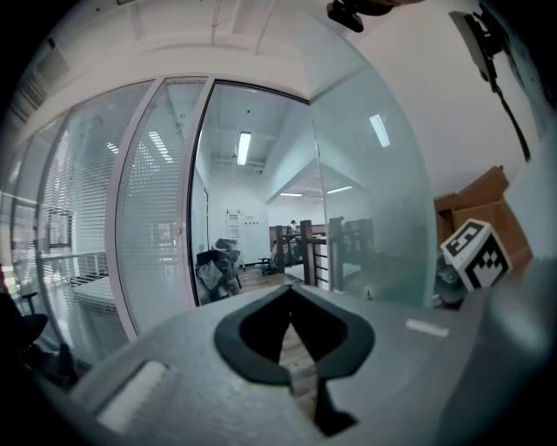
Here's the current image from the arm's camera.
**How far into the scene is pixel (x=266, y=281), counting from the camera, in metres?**
2.62

**In this picture, how far from the camera is pixel (x=298, y=121), in metres?**
2.06

**Does the door at (x=375, y=217) sit beyond the 1 m mark from the camera? (yes/no)**
no

**Is pixel (x=291, y=210) more in the foreground than pixel (x=274, y=100)? (yes/no)**
no

**Hey, which is nearer the camera, pixel (x=318, y=138) or pixel (x=164, y=245)?**
pixel (x=164, y=245)

